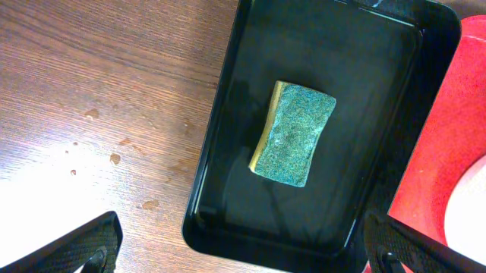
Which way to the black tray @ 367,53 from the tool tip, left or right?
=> Right
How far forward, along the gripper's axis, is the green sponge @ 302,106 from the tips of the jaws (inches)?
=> Roughly 5.9 inches
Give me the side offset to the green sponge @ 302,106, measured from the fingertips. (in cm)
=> 5.5 centimeters right
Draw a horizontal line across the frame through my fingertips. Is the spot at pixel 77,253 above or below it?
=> Below
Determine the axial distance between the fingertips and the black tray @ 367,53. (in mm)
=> Roughly 190 millimeters
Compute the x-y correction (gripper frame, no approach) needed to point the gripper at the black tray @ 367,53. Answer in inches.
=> 4.9 inches right, 1.5 inches up
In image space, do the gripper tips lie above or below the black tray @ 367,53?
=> Below
